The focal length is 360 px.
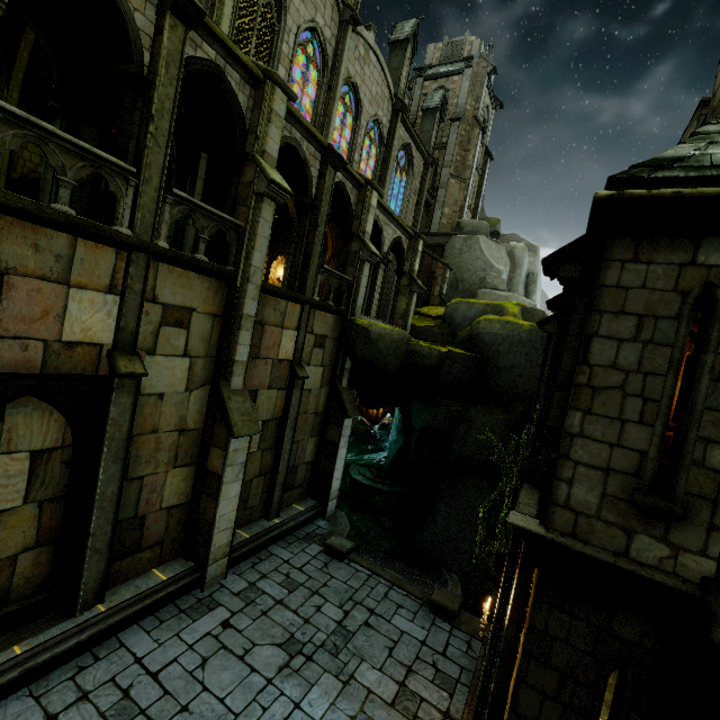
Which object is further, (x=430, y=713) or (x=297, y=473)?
(x=297, y=473)

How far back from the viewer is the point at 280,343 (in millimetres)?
12297

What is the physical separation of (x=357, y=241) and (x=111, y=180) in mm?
9475

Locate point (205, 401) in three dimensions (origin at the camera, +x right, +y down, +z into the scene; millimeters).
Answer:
(-4324, 1148, 10062)

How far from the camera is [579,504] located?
14.7 feet

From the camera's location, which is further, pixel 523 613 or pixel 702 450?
pixel 523 613

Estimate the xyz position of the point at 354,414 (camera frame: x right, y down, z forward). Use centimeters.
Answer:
(-21, 230, 1520)

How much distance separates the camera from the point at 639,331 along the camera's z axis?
4285 millimetres

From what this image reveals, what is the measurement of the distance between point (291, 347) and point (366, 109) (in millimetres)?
14817

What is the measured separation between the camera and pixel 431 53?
103ft

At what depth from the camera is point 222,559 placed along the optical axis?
1034 centimetres

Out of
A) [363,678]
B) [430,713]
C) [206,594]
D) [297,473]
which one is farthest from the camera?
[297,473]

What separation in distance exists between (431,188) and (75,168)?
27822mm

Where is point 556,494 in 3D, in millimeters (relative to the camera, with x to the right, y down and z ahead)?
(2507, 1717, 4598)

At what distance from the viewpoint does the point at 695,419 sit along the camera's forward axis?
399 centimetres

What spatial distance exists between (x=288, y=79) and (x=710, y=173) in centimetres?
1539

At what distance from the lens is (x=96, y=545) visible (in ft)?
25.9

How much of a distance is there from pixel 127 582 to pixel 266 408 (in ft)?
18.8

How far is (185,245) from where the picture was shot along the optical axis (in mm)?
11445

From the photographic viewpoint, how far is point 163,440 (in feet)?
30.1

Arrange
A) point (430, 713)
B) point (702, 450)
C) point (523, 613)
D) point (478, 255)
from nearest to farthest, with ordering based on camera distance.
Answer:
point (702, 450)
point (523, 613)
point (430, 713)
point (478, 255)

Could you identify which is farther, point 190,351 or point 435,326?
point 435,326

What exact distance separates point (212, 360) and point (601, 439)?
9.06 m
